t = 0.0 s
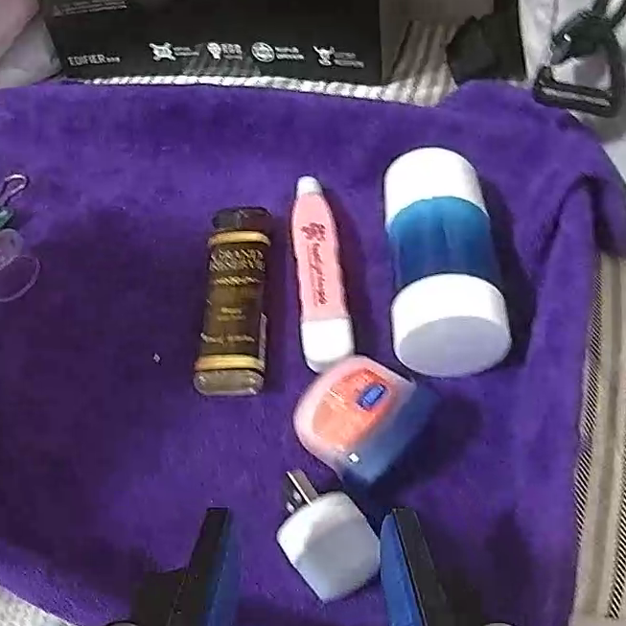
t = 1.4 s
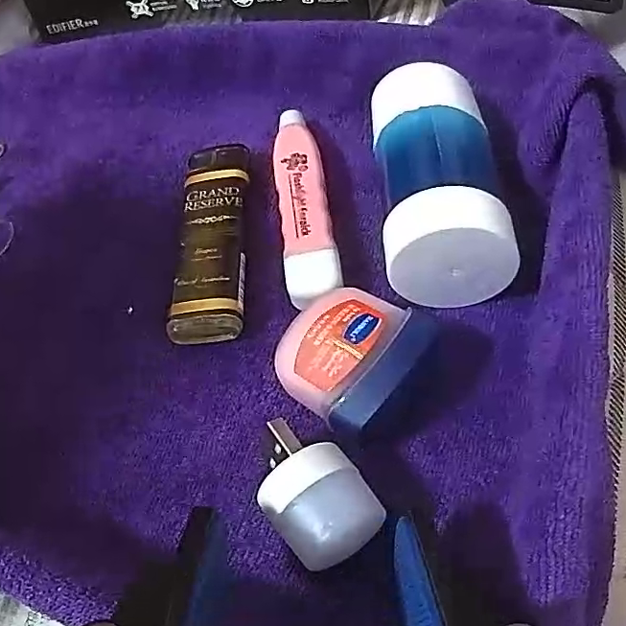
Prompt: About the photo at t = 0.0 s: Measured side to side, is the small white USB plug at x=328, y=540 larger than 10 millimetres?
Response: yes

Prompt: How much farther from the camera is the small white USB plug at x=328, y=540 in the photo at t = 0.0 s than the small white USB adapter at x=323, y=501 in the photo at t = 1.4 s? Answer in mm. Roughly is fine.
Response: 23 millimetres

